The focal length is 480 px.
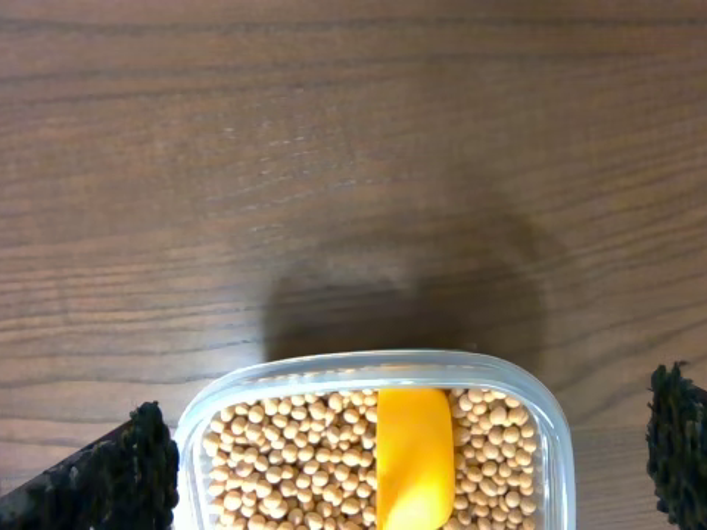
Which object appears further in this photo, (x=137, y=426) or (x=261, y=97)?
(x=261, y=97)

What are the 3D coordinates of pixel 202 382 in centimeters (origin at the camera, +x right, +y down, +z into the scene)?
(-8.2, 6.4, 26.9)

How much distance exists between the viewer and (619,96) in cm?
22.2

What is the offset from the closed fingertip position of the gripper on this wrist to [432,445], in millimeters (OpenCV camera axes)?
(23, 36, 90)

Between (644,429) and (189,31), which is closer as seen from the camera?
(644,429)

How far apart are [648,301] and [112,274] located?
0.28 metres

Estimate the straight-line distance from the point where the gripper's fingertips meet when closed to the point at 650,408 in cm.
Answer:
5.0

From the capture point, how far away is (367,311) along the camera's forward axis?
0.827 ft

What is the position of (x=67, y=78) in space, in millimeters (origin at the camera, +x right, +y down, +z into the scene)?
(-142, -93, 248)

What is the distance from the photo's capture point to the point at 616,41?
21.8cm

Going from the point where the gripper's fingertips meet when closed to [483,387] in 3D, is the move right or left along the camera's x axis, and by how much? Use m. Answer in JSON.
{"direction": "right", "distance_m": 0.042}

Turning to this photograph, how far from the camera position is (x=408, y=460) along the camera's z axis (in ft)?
0.60

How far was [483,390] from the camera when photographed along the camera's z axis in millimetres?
190

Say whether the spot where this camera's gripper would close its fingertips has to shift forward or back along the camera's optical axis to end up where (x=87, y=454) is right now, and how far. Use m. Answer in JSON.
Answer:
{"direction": "back", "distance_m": 0.019}

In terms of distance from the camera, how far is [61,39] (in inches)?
9.65

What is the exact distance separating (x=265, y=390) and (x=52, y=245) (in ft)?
0.52

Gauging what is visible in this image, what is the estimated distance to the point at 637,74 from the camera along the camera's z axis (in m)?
0.22

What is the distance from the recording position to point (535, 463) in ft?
0.63

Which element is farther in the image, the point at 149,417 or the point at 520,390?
the point at 520,390

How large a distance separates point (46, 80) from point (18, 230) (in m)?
0.08

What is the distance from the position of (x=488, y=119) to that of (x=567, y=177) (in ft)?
0.16

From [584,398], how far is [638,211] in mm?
103

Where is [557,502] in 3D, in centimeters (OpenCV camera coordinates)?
(8.3, 9.7, 18.7)

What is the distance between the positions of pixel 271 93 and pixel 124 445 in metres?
0.20

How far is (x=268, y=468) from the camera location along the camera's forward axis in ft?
0.67

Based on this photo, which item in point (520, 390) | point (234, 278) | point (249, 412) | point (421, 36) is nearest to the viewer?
point (520, 390)

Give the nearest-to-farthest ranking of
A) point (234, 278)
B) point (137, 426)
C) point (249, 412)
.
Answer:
point (137, 426), point (249, 412), point (234, 278)
